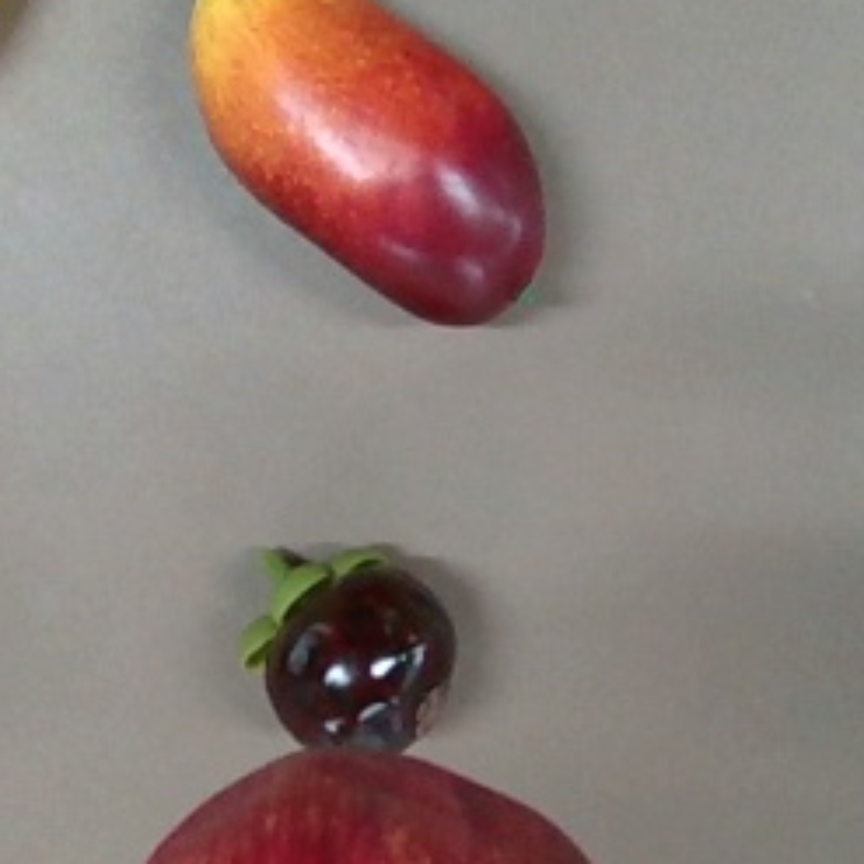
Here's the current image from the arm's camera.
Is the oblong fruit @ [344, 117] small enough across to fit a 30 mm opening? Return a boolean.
false
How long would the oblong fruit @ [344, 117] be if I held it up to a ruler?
The longest side of the oblong fruit @ [344, 117] is approximately 116 mm.
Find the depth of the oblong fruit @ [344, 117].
Looking through the camera, the oblong fruit @ [344, 117] is about 356 mm away.
